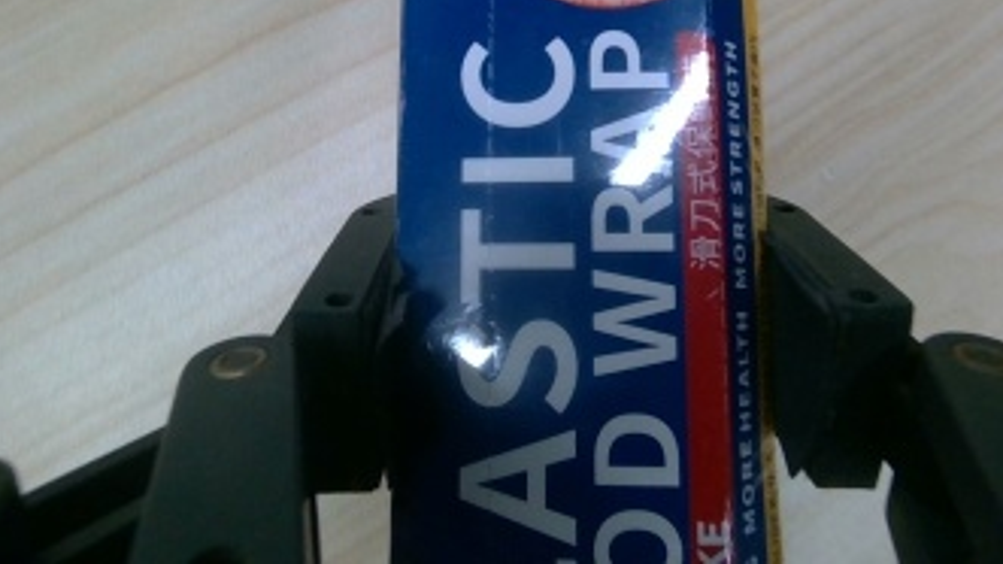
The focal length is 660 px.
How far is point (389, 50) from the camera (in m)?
0.139
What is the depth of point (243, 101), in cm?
13.6
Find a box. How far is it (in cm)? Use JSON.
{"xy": [574, 344], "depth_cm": 8.0}
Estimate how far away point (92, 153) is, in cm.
13.2
